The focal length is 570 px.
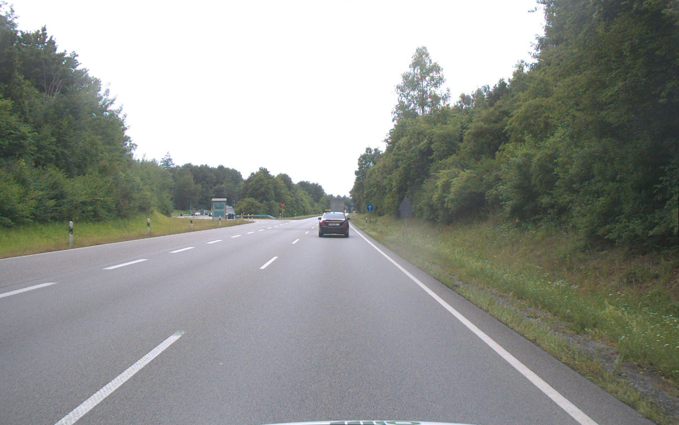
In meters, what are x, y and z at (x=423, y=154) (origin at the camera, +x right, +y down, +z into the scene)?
(6.30, -4.14, 45.76)

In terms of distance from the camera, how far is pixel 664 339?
6073 mm

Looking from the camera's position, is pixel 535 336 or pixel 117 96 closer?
pixel 535 336

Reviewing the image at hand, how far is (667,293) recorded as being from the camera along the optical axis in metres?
9.90

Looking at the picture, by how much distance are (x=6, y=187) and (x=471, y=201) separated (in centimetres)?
2255

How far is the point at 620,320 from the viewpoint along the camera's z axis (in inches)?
309

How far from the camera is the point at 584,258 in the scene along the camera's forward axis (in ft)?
45.3

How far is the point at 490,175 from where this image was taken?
28211 mm

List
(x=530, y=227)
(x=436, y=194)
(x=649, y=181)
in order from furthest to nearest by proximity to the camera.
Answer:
1. (x=436, y=194)
2. (x=530, y=227)
3. (x=649, y=181)

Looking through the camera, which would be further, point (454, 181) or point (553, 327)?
point (454, 181)

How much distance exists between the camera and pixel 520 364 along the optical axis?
5.78 m

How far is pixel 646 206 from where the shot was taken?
12218 mm

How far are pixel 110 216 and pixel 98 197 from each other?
1.52 m

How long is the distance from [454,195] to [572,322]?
22168mm

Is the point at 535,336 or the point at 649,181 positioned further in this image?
the point at 649,181

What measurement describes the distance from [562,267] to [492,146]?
1775 centimetres

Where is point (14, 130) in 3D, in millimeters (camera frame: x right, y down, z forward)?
(-19050, -4319, 32883)

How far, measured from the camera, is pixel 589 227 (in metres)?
14.7

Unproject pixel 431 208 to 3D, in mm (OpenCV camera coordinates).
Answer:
(5708, -36, 37750)

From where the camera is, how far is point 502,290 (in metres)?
11.6

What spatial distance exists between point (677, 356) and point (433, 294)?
534 cm

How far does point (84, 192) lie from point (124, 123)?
2136 centimetres

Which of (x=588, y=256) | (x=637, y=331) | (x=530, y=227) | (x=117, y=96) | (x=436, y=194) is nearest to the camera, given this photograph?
(x=637, y=331)
